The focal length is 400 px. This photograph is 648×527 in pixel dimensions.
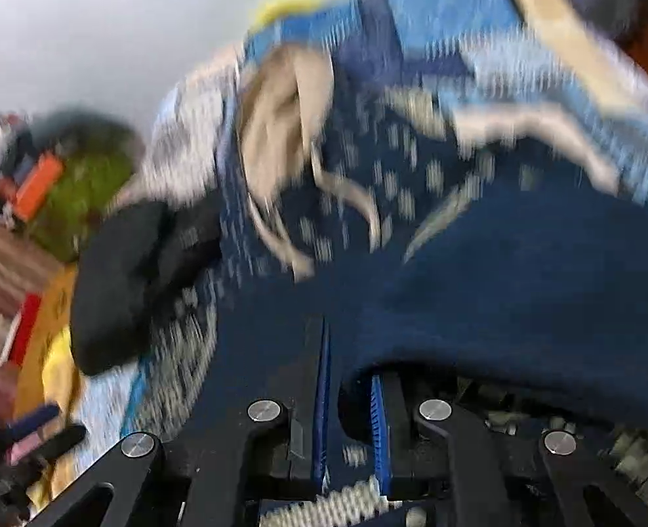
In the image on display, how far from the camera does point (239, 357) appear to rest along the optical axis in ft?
0.972

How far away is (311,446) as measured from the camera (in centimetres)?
7.3

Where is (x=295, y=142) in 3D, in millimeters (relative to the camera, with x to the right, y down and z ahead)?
(-25, -104, 338)

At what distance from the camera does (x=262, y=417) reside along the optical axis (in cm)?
7.8

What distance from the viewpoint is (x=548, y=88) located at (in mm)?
369

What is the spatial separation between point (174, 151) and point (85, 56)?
3.910ft

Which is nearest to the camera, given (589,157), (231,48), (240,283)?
(589,157)

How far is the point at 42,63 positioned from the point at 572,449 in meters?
1.981

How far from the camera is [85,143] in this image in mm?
1474

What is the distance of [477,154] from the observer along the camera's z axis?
209mm

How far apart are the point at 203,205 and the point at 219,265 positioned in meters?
0.150

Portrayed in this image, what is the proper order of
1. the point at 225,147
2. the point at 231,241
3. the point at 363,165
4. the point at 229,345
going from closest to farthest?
the point at 363,165, the point at 229,345, the point at 231,241, the point at 225,147

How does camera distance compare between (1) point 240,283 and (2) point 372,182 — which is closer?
(2) point 372,182

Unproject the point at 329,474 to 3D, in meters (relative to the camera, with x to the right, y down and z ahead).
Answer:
(0.002, 0.091, 0.159)

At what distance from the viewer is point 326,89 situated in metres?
0.348

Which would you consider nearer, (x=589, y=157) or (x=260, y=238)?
(x=589, y=157)

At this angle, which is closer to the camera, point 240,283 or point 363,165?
point 363,165

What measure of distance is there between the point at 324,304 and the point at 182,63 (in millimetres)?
1479

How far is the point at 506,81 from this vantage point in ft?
1.315

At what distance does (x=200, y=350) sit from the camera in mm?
345

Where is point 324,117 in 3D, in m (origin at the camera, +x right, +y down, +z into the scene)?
(0.000, -0.120, 0.320)

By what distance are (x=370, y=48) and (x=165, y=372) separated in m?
0.513

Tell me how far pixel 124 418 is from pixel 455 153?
1.540 ft
